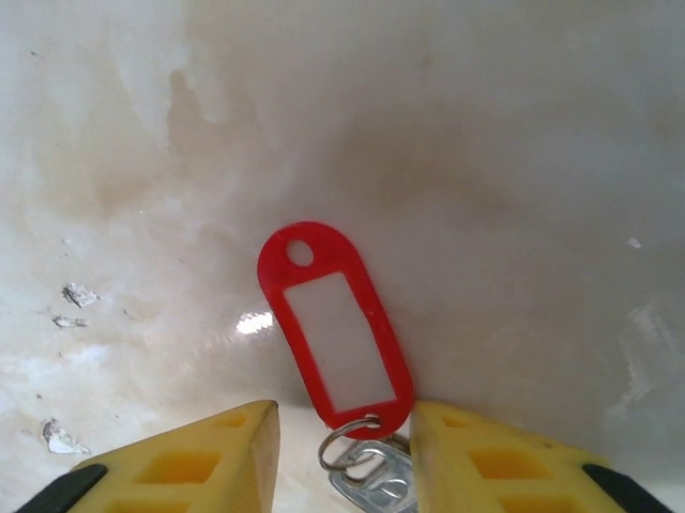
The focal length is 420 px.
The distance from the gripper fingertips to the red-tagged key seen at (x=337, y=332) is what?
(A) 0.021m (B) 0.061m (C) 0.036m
A

